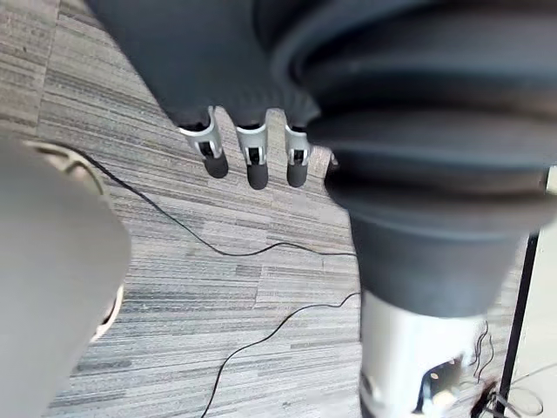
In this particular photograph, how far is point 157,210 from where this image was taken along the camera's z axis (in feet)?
1.657

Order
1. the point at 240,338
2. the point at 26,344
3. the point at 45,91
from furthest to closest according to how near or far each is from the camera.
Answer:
the point at 240,338 → the point at 45,91 → the point at 26,344

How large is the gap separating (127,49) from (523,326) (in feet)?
6.430

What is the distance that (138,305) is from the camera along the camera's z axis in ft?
1.657

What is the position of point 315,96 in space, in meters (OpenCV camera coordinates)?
(0.007, -0.027, 0.060)

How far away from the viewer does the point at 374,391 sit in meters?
0.075

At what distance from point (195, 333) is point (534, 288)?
1.715m

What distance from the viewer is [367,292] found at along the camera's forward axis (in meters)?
0.072

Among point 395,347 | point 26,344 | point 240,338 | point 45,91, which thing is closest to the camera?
point 395,347

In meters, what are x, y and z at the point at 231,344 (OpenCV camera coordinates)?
(-0.128, 0.296, 0.610)

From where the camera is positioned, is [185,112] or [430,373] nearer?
[430,373]

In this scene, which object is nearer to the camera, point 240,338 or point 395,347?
point 395,347

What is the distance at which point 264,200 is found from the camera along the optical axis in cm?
61.9

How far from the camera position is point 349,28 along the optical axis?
0.047m

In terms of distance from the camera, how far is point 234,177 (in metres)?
0.576

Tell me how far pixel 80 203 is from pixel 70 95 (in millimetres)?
455

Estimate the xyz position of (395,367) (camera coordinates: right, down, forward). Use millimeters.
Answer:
(28, 38, 67)

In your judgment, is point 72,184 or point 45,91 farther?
point 45,91

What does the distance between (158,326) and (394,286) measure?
57.7 centimetres

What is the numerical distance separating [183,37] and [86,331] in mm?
118

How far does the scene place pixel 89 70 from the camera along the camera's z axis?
43.3 centimetres

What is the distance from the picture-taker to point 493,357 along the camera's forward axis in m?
1.372

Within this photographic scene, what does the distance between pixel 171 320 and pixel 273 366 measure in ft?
0.990
